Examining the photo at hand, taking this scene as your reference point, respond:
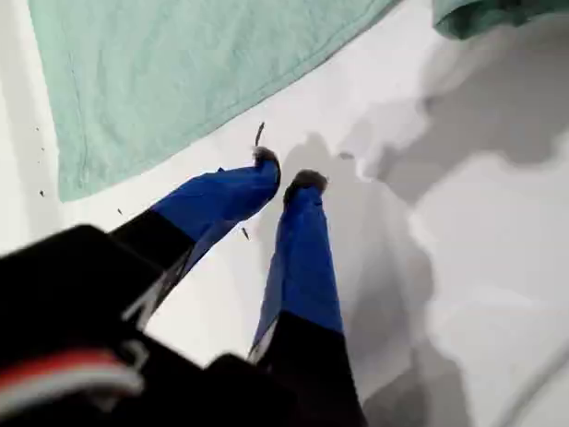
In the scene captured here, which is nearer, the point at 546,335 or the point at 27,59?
the point at 546,335

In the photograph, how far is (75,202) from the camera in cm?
27.9

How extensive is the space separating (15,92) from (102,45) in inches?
3.13

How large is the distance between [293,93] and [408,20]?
0.059 metres

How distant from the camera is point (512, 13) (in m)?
0.152

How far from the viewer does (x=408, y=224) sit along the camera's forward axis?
178mm

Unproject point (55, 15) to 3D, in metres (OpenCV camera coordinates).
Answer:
(-0.134, -0.116, 0.267)

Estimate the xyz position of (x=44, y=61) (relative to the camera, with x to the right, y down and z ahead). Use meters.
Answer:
(-0.145, -0.092, 0.276)

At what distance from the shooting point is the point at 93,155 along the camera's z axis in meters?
0.271

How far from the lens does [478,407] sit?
166 mm

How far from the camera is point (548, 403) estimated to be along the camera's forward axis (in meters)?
0.152

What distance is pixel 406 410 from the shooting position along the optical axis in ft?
0.596

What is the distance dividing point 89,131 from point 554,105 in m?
0.236

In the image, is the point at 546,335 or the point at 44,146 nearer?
the point at 546,335

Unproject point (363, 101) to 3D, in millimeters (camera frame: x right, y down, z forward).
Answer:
(32, -46, 185)

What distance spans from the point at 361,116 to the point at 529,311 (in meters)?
0.095

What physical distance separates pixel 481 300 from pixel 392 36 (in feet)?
0.342

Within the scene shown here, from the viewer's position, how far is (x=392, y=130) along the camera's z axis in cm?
17.8

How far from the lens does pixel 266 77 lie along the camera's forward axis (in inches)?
8.49

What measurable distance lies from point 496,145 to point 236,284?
13.9 centimetres

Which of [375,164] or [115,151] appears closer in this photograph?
[375,164]
